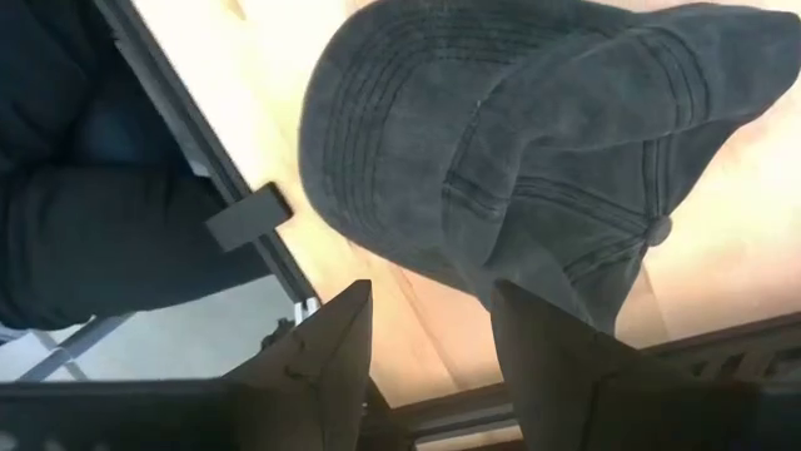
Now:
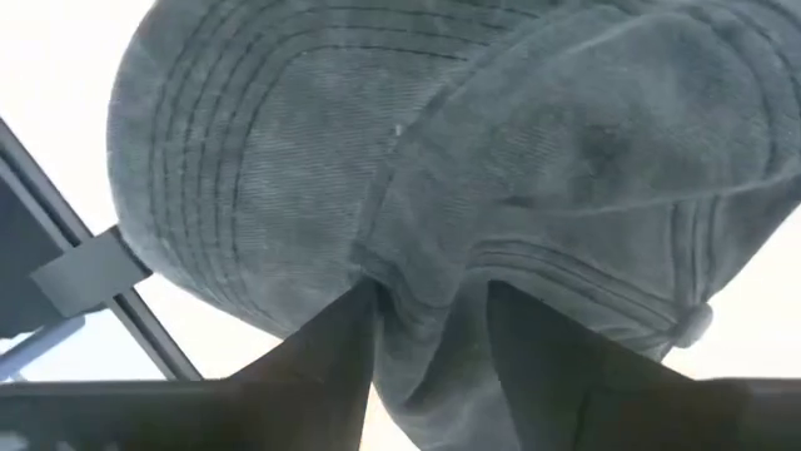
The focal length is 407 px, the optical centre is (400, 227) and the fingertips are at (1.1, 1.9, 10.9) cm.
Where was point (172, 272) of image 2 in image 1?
[324, 201]
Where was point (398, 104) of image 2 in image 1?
[477, 89]
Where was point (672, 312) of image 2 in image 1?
[644, 221]
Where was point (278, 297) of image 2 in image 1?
[395, 213]
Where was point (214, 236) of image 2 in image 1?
[361, 172]
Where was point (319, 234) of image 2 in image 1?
[428, 167]
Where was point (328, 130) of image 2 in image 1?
[436, 105]
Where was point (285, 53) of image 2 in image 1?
[412, 62]
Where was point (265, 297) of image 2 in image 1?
[387, 213]
